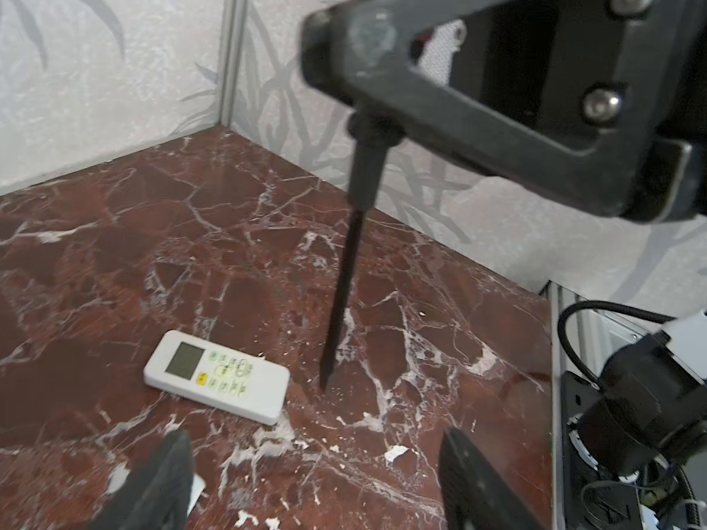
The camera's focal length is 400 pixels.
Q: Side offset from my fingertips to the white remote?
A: Best guess: 109 millimetres to the left.
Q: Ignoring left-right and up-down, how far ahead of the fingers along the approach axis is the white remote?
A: Close to 221 millimetres.
